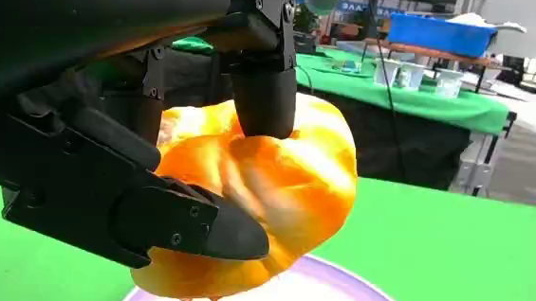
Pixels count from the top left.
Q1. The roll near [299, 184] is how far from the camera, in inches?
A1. It's about 5.5 in away.

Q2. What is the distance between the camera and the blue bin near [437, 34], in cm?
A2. That's 88.7 cm.

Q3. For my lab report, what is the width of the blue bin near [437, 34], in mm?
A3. Something like 75 mm.

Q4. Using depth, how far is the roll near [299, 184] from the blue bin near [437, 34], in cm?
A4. The distance is about 90.4 cm.

